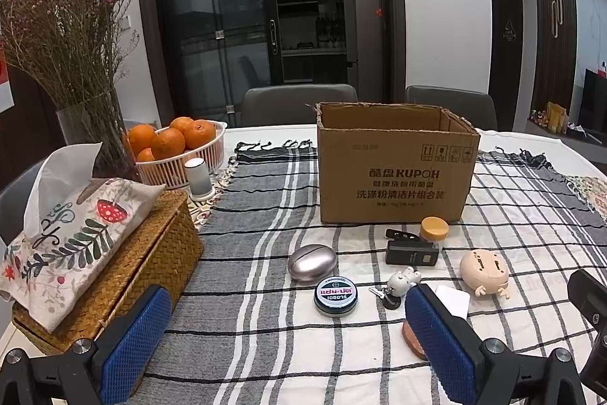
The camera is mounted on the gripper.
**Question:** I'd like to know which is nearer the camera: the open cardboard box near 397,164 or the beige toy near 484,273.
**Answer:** The beige toy is the nearer one.

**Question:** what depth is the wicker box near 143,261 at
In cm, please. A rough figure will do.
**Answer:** I'd say 26 centimetres.

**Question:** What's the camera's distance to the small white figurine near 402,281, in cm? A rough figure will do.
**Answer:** Depth: 29 centimetres.

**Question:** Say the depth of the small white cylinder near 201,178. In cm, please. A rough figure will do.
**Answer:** The small white cylinder near 201,178 sits about 50 centimetres away.

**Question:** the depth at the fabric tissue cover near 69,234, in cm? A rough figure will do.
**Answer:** Somewhere near 22 centimetres.

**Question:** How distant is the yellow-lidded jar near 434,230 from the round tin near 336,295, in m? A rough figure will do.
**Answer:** 0.16 metres

